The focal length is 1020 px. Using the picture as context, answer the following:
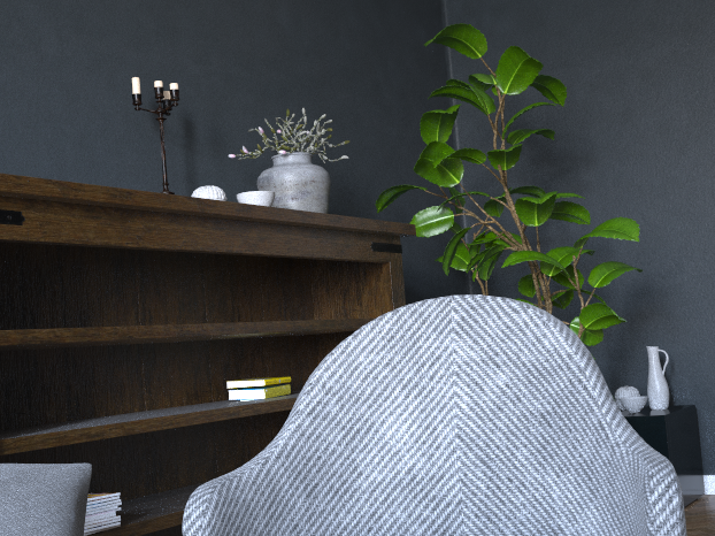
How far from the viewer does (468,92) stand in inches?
149

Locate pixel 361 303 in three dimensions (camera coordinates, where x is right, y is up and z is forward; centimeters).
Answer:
(2, -13, 368)

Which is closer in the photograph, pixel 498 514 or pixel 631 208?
pixel 498 514

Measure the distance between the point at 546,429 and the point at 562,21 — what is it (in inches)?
144

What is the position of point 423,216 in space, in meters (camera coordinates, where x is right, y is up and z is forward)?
(0.25, 0.20, 3.89)

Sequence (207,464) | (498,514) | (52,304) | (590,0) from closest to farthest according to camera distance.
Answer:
(498,514) < (52,304) < (207,464) < (590,0)

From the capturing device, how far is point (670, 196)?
176 inches

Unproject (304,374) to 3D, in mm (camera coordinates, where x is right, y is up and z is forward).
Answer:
(-193, -386, 3698)

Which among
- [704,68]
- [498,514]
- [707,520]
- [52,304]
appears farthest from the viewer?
[704,68]

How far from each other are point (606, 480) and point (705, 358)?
3.24 meters

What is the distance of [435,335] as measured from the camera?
5.20 feet

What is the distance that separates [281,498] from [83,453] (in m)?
1.48

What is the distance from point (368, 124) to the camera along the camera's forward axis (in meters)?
4.37

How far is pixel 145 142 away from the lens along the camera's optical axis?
10.5ft

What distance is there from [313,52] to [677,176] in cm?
169

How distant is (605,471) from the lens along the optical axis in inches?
53.4

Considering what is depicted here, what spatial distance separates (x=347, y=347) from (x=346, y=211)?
102 inches

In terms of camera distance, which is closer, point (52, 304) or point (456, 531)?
point (456, 531)

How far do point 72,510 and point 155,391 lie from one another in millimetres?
1389

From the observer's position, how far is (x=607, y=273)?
3.60 meters

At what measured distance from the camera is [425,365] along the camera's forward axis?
1.58 meters

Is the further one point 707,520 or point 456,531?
point 707,520

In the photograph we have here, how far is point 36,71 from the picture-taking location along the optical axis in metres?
2.88
